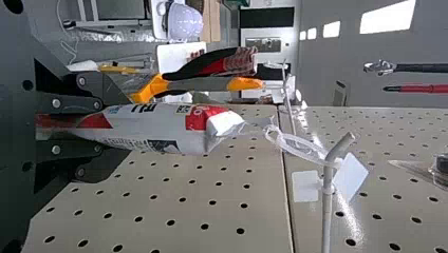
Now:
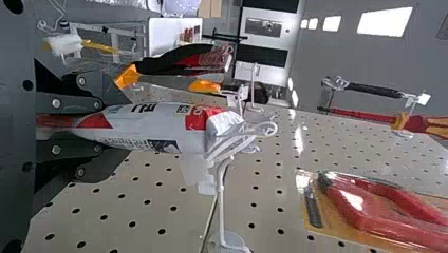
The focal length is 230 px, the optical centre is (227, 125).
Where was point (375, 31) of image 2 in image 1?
[380, 28]
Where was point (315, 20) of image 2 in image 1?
[313, 30]
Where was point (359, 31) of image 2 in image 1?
[362, 31]
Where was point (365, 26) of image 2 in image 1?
[367, 26]
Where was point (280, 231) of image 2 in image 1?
[393, 245]
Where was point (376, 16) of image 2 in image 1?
[378, 14]
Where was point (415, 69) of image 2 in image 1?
[431, 58]
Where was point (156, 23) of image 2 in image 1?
[164, 50]
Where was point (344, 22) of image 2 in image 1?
[345, 26]
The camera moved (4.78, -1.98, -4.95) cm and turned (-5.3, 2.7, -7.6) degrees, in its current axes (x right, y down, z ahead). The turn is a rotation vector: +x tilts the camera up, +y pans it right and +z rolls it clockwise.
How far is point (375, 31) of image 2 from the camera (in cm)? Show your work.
In image 1: (380, 28)
Lens distortion: small
Corrected for the turn = (380, 28) rotated by (5.3, -2.7, 7.6) degrees = (383, 26)
Disparity in x = 383 − 375 = 8 px, too small to triangulate
Depth by eye ≈ 249.3 cm
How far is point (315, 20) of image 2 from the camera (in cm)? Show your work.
In image 1: (313, 30)
Lens distortion: small
Corrected for the turn = (313, 30) rotated by (5.3, -2.7, 7.6) degrees = (318, 18)
Disparity in x = 318 − 315 = 3 px, too small to triangulate
Depth by eye ≈ 397.7 cm
